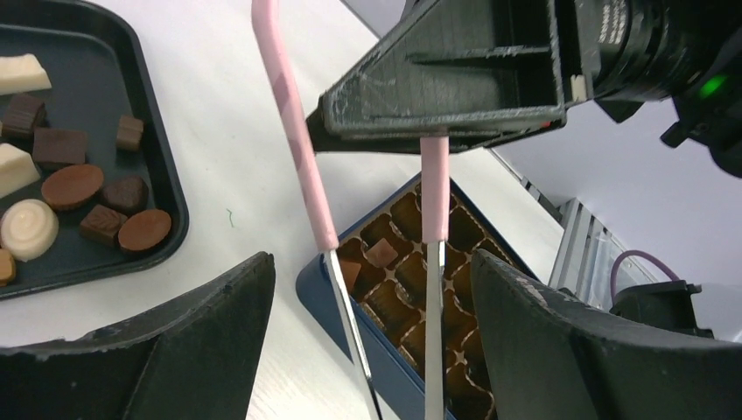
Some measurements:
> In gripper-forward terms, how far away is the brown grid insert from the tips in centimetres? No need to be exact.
6cm.
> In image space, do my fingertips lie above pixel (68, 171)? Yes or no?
No.
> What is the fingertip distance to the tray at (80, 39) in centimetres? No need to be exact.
34cm.
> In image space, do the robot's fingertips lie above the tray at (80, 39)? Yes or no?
No.
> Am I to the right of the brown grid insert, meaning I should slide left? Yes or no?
No.
